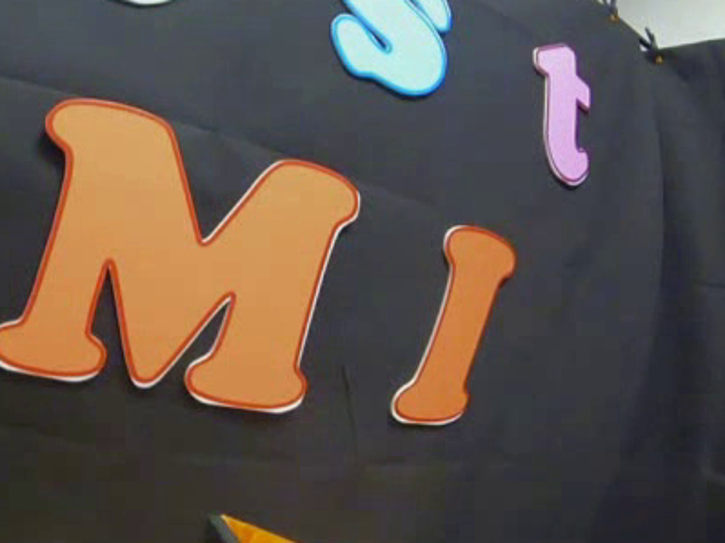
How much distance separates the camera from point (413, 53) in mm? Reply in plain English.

That's 786 millimeters.

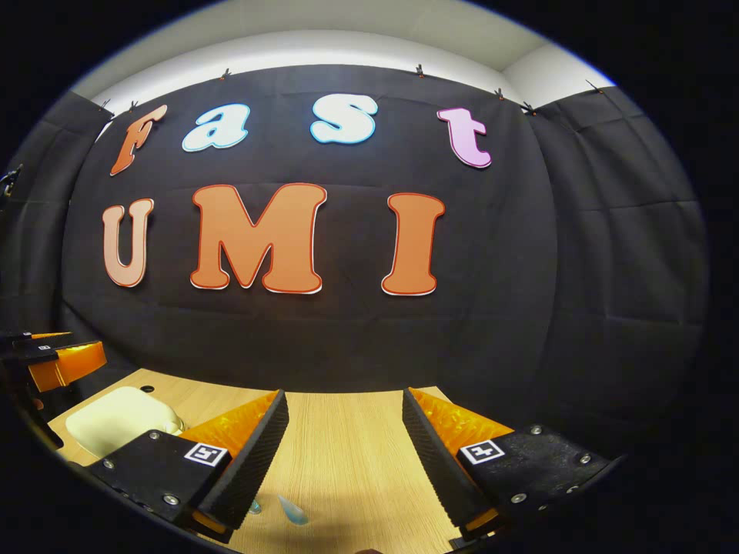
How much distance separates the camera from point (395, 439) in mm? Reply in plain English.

That's 465 millimeters.

